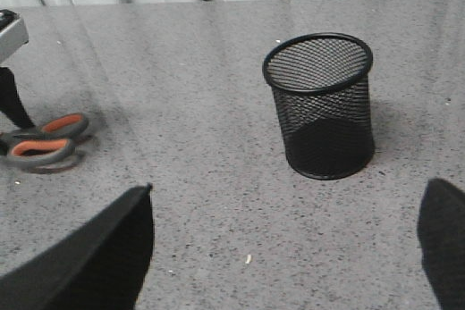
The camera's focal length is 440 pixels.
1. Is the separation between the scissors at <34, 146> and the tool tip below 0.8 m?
Yes
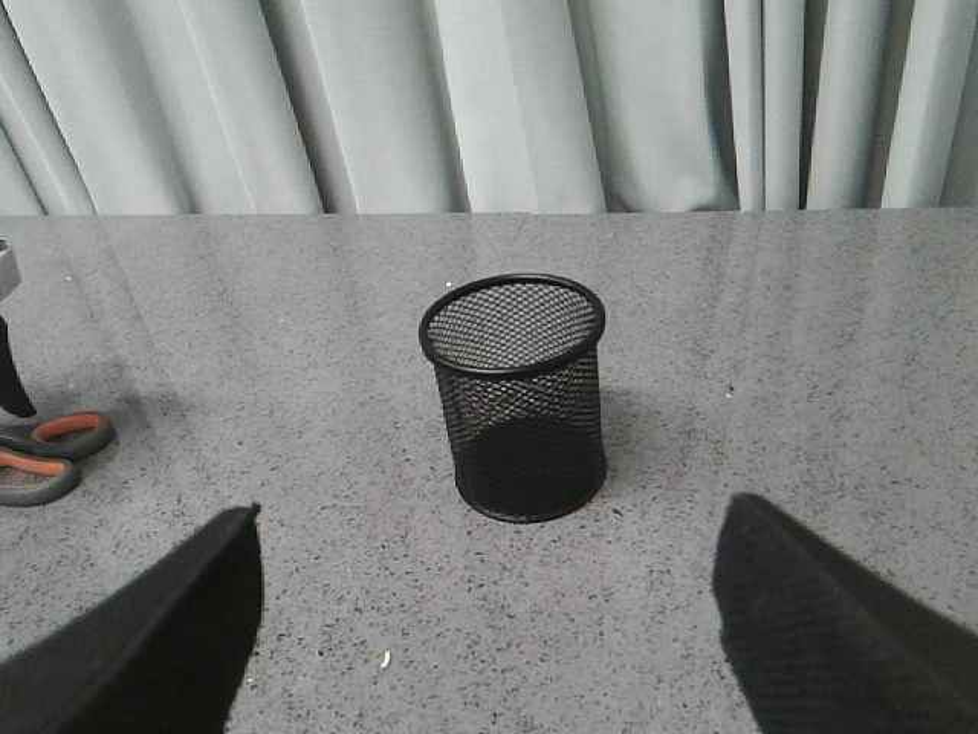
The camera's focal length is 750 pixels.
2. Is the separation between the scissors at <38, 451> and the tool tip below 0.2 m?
No
